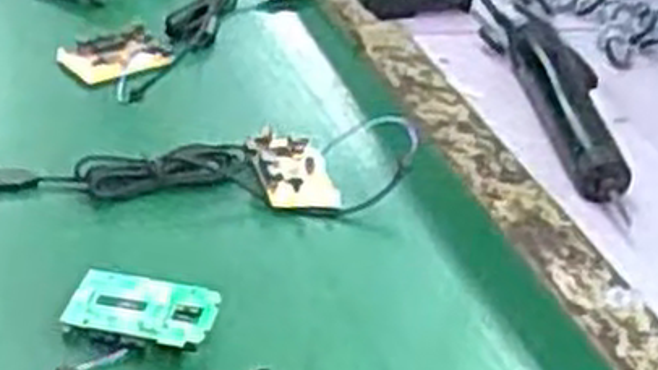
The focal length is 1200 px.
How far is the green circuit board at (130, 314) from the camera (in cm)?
63.3
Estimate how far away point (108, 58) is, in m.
0.854
